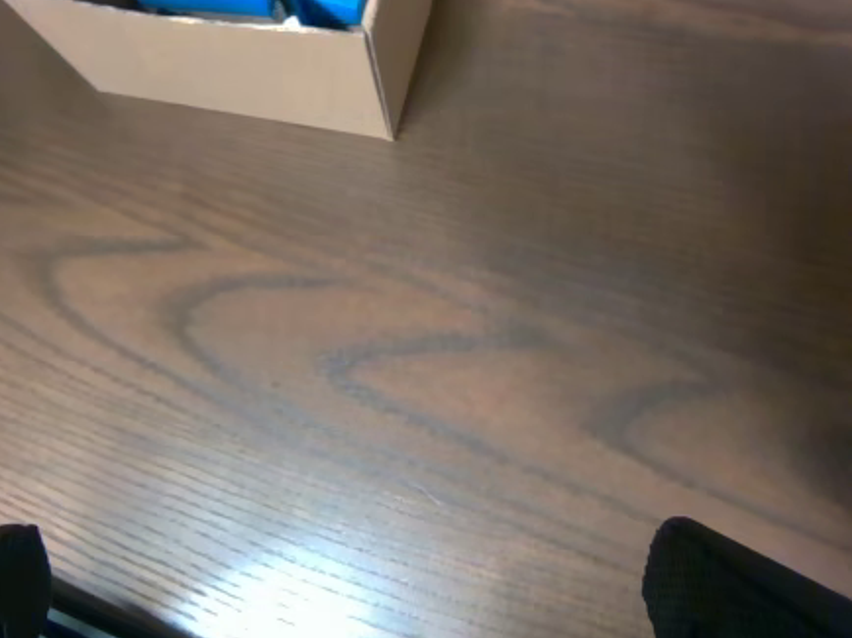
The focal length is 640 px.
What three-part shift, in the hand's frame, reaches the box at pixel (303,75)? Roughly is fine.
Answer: 2 centimetres left, 6 centimetres up, 26 centimetres forward.
